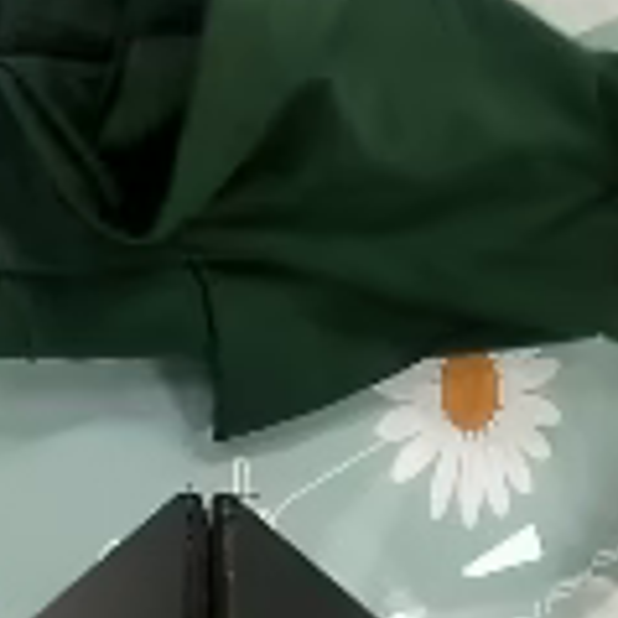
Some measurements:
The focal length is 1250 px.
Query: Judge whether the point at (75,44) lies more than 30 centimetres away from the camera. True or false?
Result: True
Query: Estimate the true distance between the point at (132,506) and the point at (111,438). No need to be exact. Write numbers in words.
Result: Three centimetres
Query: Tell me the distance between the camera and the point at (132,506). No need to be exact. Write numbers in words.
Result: Forty-five centimetres
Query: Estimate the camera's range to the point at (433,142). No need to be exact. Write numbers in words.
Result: Forty-seven centimetres
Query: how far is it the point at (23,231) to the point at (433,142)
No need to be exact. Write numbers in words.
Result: Sixteen centimetres
